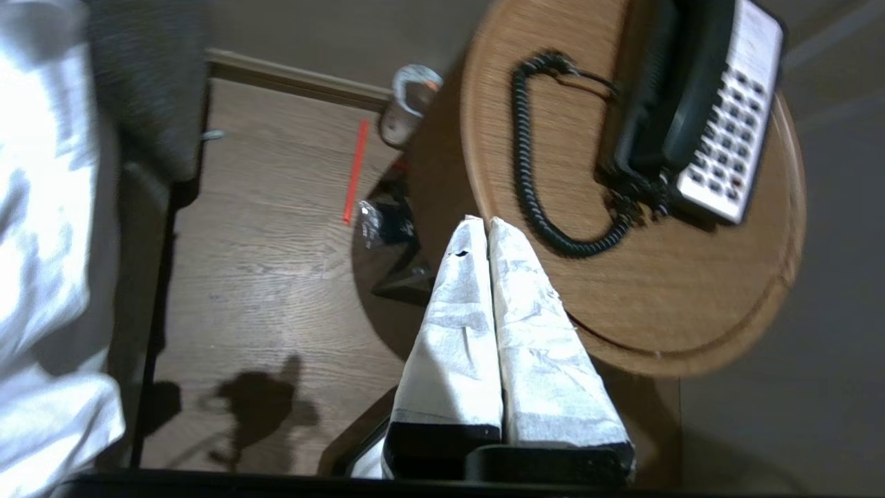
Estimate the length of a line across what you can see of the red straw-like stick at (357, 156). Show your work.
True size ~ 23.1 cm
Edge pixels: (345, 224), (365, 120)
Size in pixels = sqrt((365 - 345)**2 + (224 - 120)**2) = 106 px
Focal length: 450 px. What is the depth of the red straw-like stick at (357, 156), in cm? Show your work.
Depth = focal length * true size / size in pixels = 450 * 23.1 / 106 = 98.1 cm
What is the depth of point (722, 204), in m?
0.398
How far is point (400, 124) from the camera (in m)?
0.899
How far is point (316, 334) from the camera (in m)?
0.859
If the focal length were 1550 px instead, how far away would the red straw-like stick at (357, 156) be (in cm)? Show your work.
Depth = focal length * true size / size in pixels = 1550 * 23.1 / 106 = 337.8 cm
